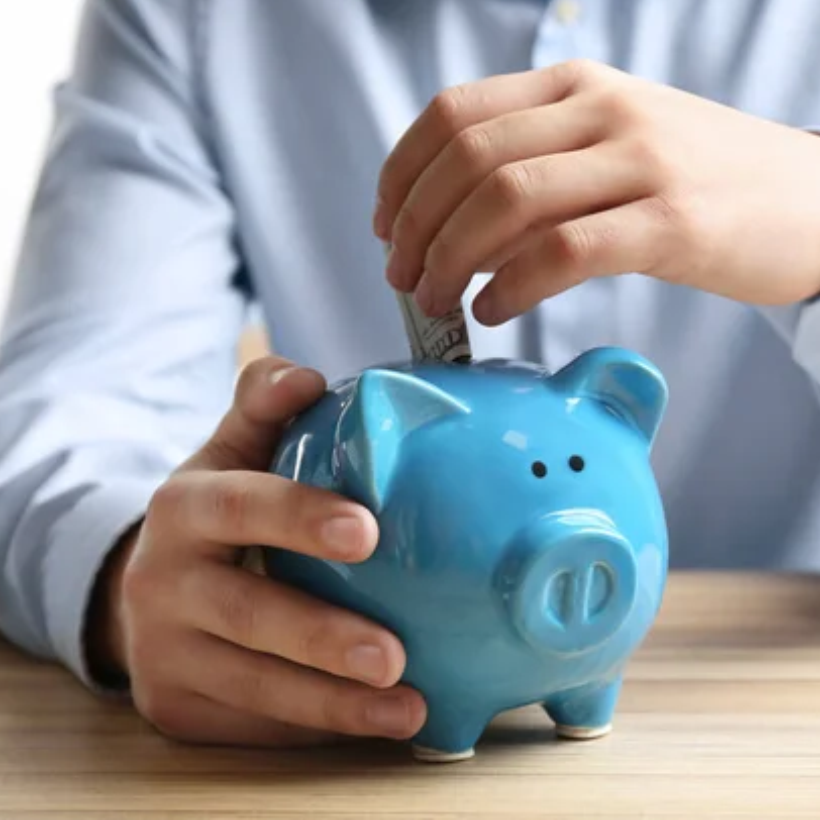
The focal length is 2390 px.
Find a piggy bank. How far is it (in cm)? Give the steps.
Location: (493, 530)
Opposite edges: (425, 364), (578, 736)
Span in the image = sqrt((578 - 425)^2 + (736 - 364)^2) = 402 px
Physical span: about 10.9 cm
Depth = focal length * physical span / span in the image = 2390 * 10.9 / 402 = 64.8 cm
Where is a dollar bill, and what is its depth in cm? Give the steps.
Location: (435, 334)
Opposite edges: (396, 301), (471, 358)
Span in the image = sqrt((471 - 396)^2 + (358 - 301)^2) = 94 px
Physical span: about 2.8 cm
Depth = focal length * physical span / span in the image = 2390 * 2.8 / 94 = 71.2 cm
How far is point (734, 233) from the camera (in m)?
0.723
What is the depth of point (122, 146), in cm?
101.0
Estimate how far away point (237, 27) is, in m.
1.052
